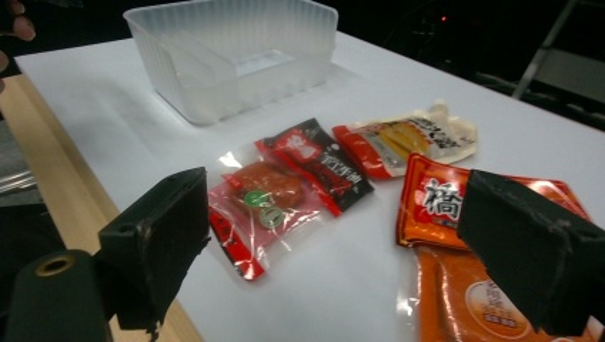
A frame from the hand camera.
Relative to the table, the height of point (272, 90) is 2 centimeters.
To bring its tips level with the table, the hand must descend 12 centimeters.
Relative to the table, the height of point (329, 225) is 0 centimeters.
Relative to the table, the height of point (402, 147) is 2 centimeters.
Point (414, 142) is 2 centimeters above the table.
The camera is 20 centimeters above the table.
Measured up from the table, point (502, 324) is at 2 centimeters.
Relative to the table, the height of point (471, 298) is 2 centimeters.
